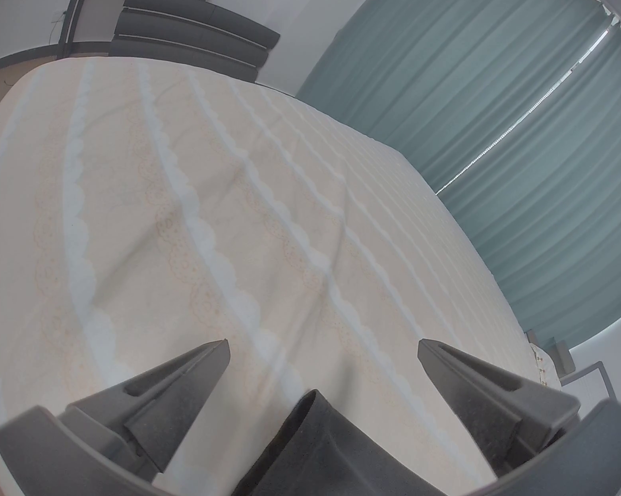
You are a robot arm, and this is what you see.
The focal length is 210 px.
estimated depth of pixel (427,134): 1236 mm
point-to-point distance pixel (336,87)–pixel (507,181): 1644 mm
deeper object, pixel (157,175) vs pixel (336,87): Pixel (336,87)
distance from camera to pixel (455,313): 297 mm
